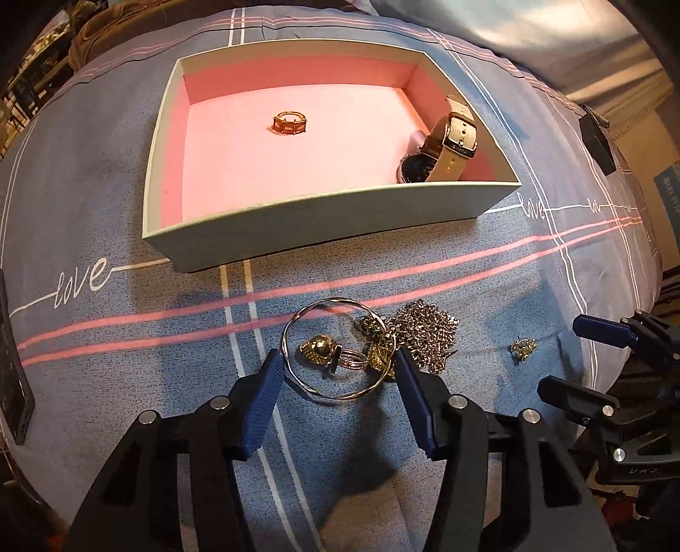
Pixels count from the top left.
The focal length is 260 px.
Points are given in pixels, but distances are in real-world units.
Question: What's the spatial distance between the spot at pixel (x=288, y=386) and the spot at pixel (x=172, y=412)?
Answer: ~2.6 in

Question: Depth comparison between the spot at pixel (x=457, y=226) and the spot at pixel (x=288, y=386): which is farther?
Answer: the spot at pixel (x=457, y=226)

Question: At what distance from the camera does the spot at pixel (x=317, y=440) appear?
Answer: ~4.5 in

Question: which one closer to camera, the spot at pixel (x=429, y=425) or the spot at pixel (x=347, y=251)?
Answer: the spot at pixel (x=429, y=425)

Question: Measure the straight-line distance from the spot at pixel (x=198, y=367) to the spot at pixel (x=457, y=226).
Answer: ~7.1 in

Question: Find the distance between the spot at pixel (x=198, y=367) and the camera.
Answer: ~4.5 in

Question: If I'm looking through this camera, how far away is the spot at pixel (x=172, y=412)?
Answer: ~4.1 in

Question: How far from the spot at pixel (x=347, y=251) is the spot at pixel (x=317, y=440)?
Answer: ~4.1 in

